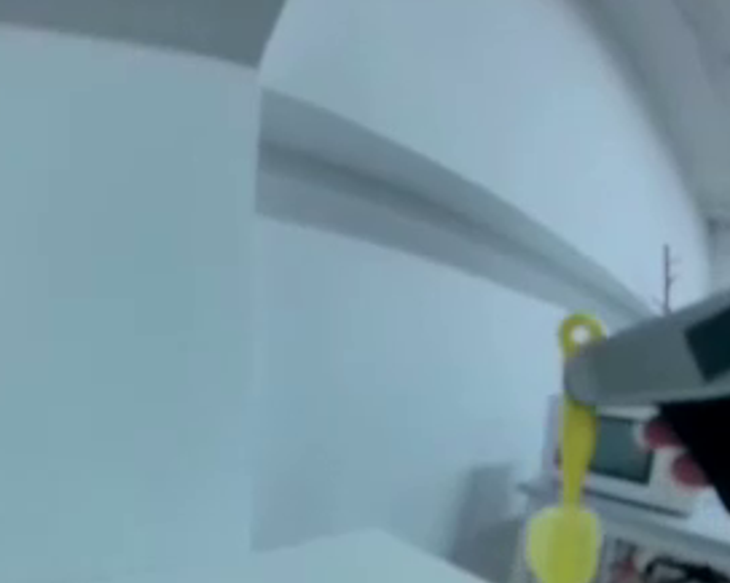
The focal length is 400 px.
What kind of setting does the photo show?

It shows an indoor room with pale walls and what looks like a microwave on a shelf or counter in the background.

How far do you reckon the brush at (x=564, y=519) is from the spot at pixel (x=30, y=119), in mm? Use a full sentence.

Going straight from the brush at (x=564, y=519) to the spot at pixel (x=30, y=119) covers 599 mm.

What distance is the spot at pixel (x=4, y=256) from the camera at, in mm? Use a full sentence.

The spot at pixel (x=4, y=256) is at a depth of 348 mm.

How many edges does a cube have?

A cube has twelve edges.

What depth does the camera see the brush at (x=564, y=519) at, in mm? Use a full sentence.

The range from the camera to the brush at (x=564, y=519) is 143 mm.

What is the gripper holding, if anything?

A yellow utensil, like a spatula or brush

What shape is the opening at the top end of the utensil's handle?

A round hole

